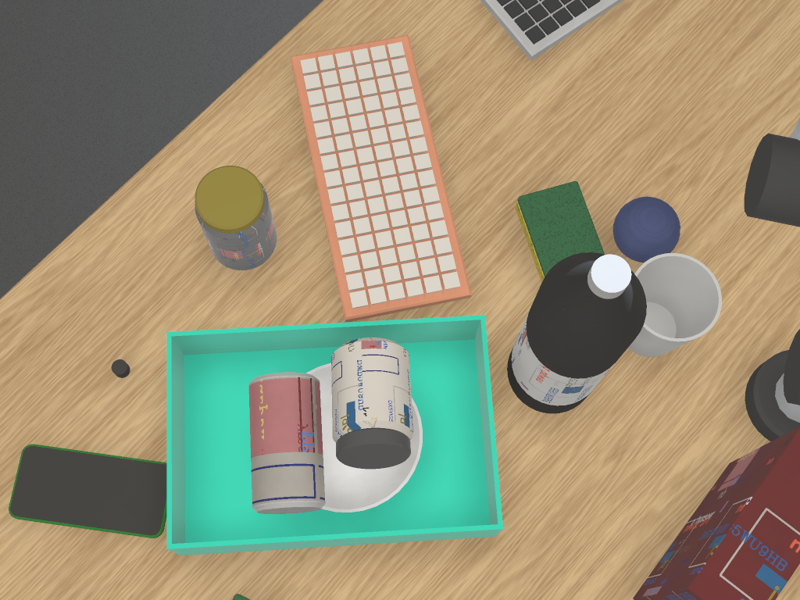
Q1. How long would a straight line from the cap at (120,368) to the jar at (371,403) be?
1) 0.174 metres
2) 0.272 metres
A1. 2

Q2. How much distance separates the camera from the can at (286,444)?
1) 1.766 metres
2) 1.019 metres
A2. 2

Q3. What distance is the cup at (676,303) from the camera at?
1) 0.739 metres
2) 1.137 metres
A3. 2

Q4. What's the z-distance of the jar at (371,403) from the camera?
1) 1.014 metres
2) 0.642 metres
3) 0.406 metres
4) 0.257 metres
A4. 1

